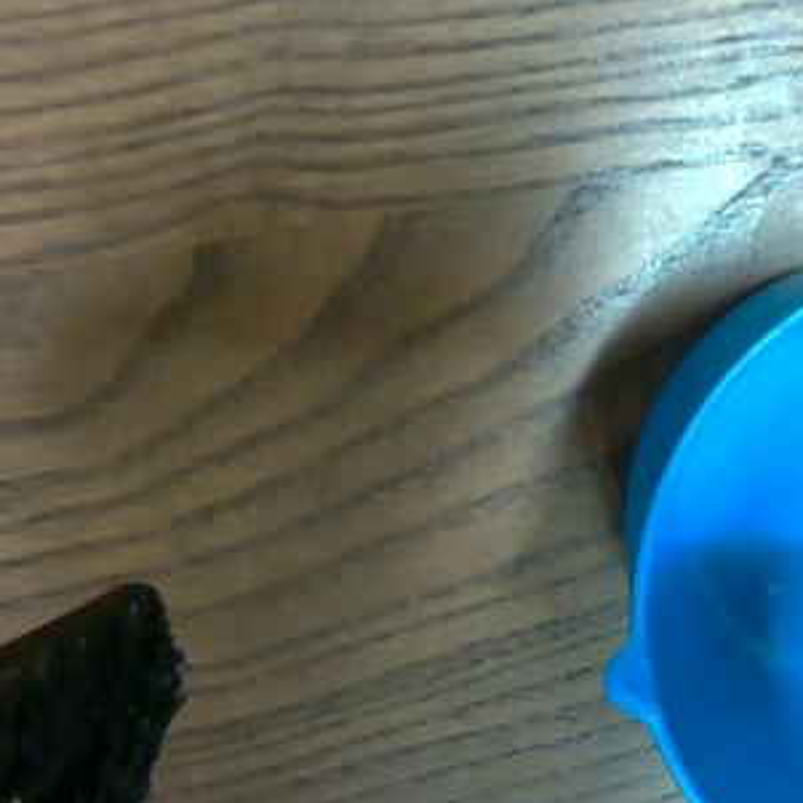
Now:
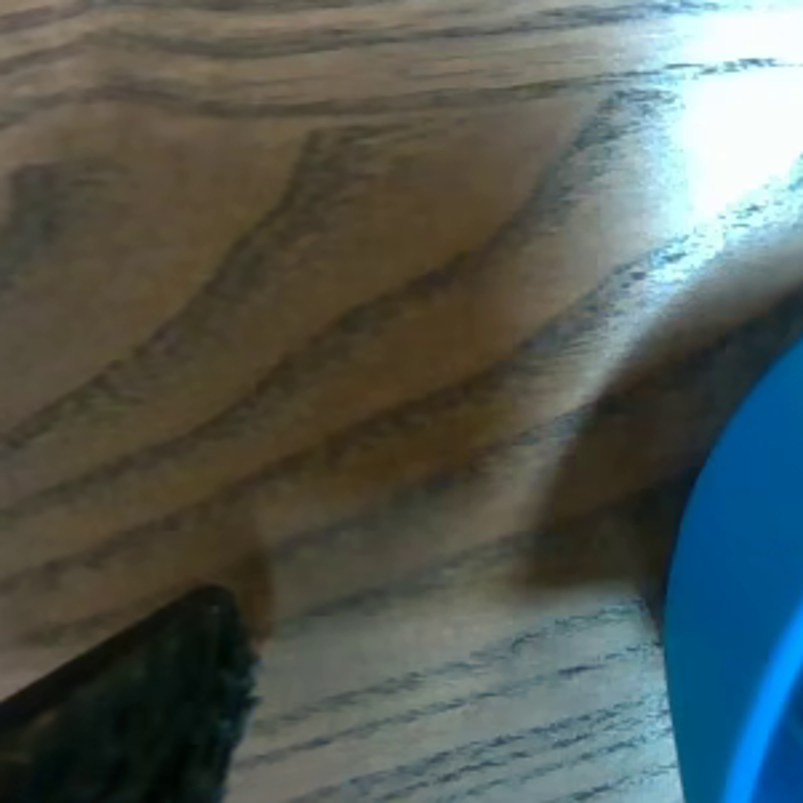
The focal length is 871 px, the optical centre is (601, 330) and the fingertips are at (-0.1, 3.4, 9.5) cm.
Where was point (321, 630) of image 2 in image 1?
[389, 553]
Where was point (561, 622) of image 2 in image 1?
[554, 546]
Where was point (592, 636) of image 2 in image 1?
[576, 556]
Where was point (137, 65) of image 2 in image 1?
[275, 178]
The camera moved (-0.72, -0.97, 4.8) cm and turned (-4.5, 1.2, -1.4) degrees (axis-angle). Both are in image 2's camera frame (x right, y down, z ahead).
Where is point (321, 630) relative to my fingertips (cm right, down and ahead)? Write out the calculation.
Same point in image 1: (389, 553)
Lens distortion: small
Without the rotation = (389, 553) rotated by (4.5, -1.2, 1.4) degrees = (369, 477)
Parallax in y = 477 - 630 = -153 px
Pixels from centre = 477 - 330 = 147 px
Depth = (focal length * move down - pixels from centre * move ahead) / parallax = (871 * (-0.97) - 147 * 4.8) / (-153) = (-844.87 - 705.6) / (-153) = -1550.47 / (-153) = 10.1 cm
Right of the camera = (x - centre x) * depth / focal length = (321 - 601) * 10.1 / 871 = -3.2 cm
Down from the camera = (y - centre y) * depth / focal length = (630 - 330) * 10.1 / 871 = 3.5 cm
Offset = (right, down, depth) - fingertips = (-3.2, 3.5, 10.1) - (-0.1, 3.4, 9.5) = (-3.1, 0.1, 0.6) cm
Between the fingers? maybe
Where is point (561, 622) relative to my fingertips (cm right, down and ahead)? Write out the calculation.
Same point in image 1: (554, 546)
Lens distortion: small
Without the rotation = (554, 546) rotated by (4.5, -1.2, 1.4) degrees = (532, 473)
Parallax in y = 473 - 622 = -149 px
Pixels from centre = 473 - 330 = 143 px
Depth = (focal length * move down - pixels from centre * move ahead) / parallax = (871 * (-0.97) - 143 * 4.8) / (-149) = (-844.87 - 686.4) / (-149) = -1531.27 / (-149) = 10.3 cm
Right of the camera = (x - centre x) * depth / focal length = (561 - 601) * 10.3 / 871 = -0.5 cm
Down from the camera = (y - centre y) * depth / focal length = (622 - 330) * 10.3 / 871 = 3.5 cm
Offset = (right, down, depth) - fingertips = (-0.5, 3.5, 10.3) - (-0.1, 3.4, 9.5) = (-0.4, 0.1, 0.8) cm
Between the fingers? maybe
